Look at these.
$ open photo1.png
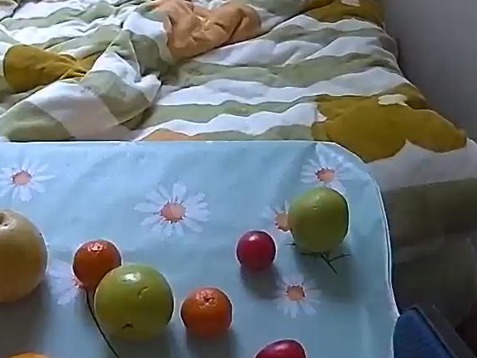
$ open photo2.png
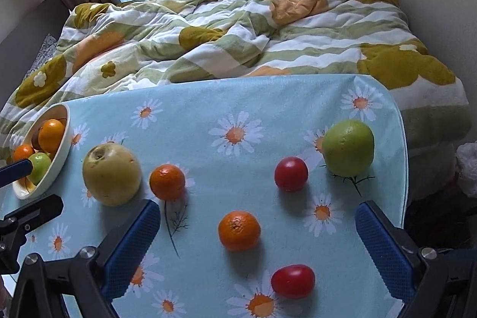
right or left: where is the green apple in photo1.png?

left

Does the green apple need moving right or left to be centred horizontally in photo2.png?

left

